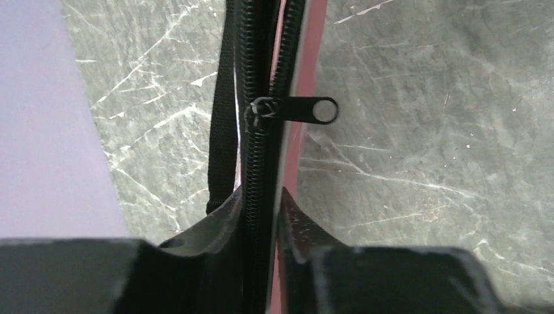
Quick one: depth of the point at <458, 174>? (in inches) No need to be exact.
Approx. 11 inches.
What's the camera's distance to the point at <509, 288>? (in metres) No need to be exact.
Approx. 0.27 metres.
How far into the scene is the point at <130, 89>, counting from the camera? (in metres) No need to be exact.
Approx. 0.47 metres.
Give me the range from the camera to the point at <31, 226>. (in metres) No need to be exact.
Approx. 0.44 metres.
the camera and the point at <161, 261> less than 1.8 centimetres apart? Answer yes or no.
No.
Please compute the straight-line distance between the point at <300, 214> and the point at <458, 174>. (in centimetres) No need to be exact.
Approx. 23 centimetres.
